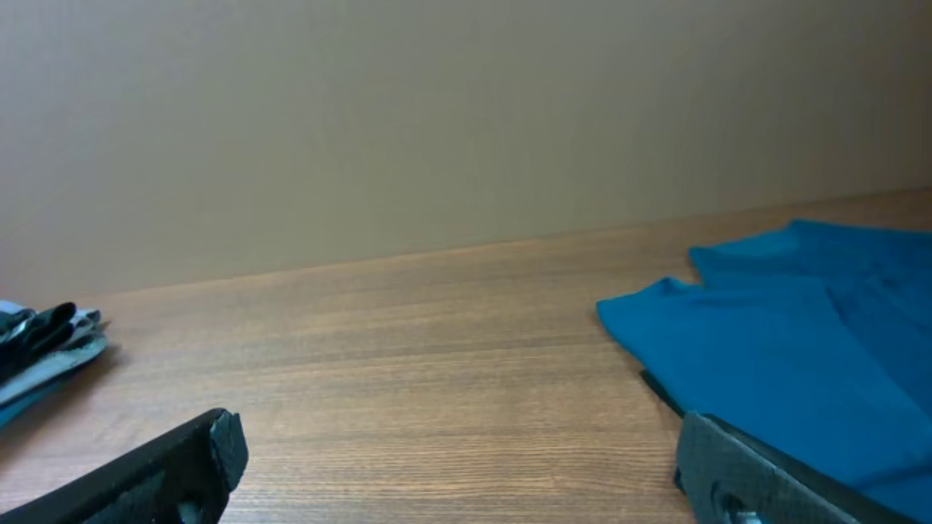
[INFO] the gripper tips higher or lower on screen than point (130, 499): higher
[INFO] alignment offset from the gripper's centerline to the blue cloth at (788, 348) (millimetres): 244 to the right and 136 down
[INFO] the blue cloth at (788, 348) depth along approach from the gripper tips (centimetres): 22.3
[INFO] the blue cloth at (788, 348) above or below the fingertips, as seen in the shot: above
